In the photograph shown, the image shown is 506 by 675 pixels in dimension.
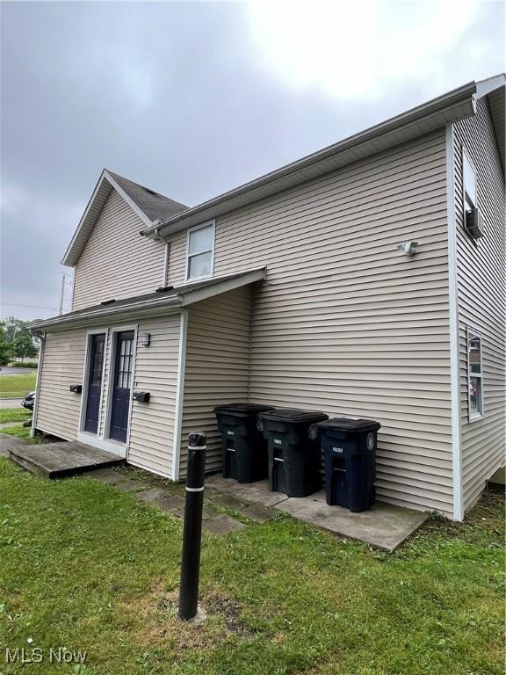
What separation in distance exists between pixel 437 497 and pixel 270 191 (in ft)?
18.4

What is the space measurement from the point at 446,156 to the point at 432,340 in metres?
2.44

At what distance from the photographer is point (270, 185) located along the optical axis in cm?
655

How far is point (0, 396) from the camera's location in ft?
65.1

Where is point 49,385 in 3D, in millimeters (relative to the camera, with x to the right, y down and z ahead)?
(-5474, 1289, 9547)

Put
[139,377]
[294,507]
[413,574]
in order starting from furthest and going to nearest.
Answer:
[139,377]
[294,507]
[413,574]

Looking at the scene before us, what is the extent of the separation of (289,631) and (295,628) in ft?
0.15

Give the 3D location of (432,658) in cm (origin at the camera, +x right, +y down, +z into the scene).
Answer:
(104, 187, 206)

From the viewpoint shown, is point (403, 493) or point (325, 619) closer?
point (325, 619)

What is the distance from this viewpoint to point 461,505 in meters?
4.12

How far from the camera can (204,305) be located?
6.10 metres

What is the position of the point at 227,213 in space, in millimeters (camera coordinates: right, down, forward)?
(-536, -2661, 7594)

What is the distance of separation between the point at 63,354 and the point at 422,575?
9030 mm

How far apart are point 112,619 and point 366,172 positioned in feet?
19.8

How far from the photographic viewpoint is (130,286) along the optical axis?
32.1ft

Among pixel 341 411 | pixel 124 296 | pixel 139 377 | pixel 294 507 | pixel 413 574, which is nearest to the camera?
pixel 413 574

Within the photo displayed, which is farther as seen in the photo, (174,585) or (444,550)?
(444,550)

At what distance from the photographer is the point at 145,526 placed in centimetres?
387

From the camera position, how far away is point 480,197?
5914 mm

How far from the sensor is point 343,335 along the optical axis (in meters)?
5.48

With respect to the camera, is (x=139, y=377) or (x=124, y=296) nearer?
(x=139, y=377)

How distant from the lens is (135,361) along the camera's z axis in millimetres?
6656

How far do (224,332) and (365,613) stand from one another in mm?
4628
